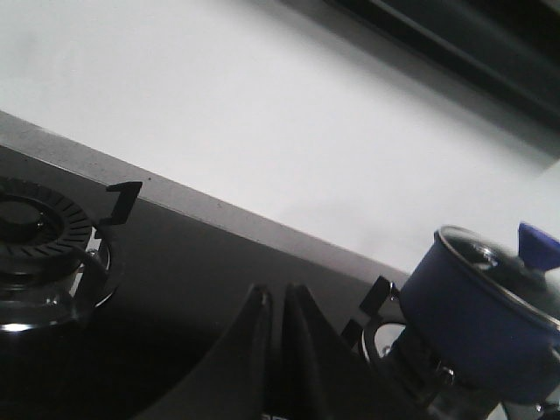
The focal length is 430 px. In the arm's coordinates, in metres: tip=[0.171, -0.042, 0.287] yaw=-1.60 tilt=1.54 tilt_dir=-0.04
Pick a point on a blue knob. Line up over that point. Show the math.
Blue knob: pixel (538, 246)
Where the gripper would land: below the image
Error right in the image: about 0.254 m
Error up in the image: about 0.238 m
Image right, in the arm's axes = (cos(yaw), sin(yaw)) = (cos(-1.60), sin(-1.60)) = (-0.029, -1.000)
Image up, in the arm's axes = (-sin(yaw), cos(yaw)) = (1.000, -0.029)
Move = error right * image right + error up * image up = 0.254 * (-0.029, -1.000) + 0.238 * (1.000, -0.029) = (0.231, -0.261) m
Target = tip + move = (0.171, -0.042) + (0.231, -0.261) = (0.402, -0.303) m
Distance to move = sqrt(0.231^2 + (-0.261)^2) = 0.349 m
Already lined up (within 0.02 m)? 0.349 >= 0.02, so no
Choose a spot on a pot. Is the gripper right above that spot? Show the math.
Pot: pixel (481, 319)
Where the gripper would land: below the image
Error right in the image: about 0.216 m
Error up in the image: about 0.189 m
Image right, in the arm's axes = (cos(yaw), sin(yaw)) = (cos(-1.60), sin(-1.60)) = (-0.029, -1.000)
Image up, in the arm's axes = (-sin(yaw), cos(yaw)) = (1.000, -0.029)
Move = error right * image right + error up * image up = 0.216 * (-0.029, -1.000) + 0.189 * (1.000, -0.029) = (0.183, -0.221) m
Target = tip + move = (0.171, -0.042) + (0.183, -0.221) = (0.354, -0.263) m
Distance to move = sqrt(0.183^2 + (-0.221)^2) = 0.287 m
Lined up (within 0.02 m)? 0.287 >= 0.02, so no
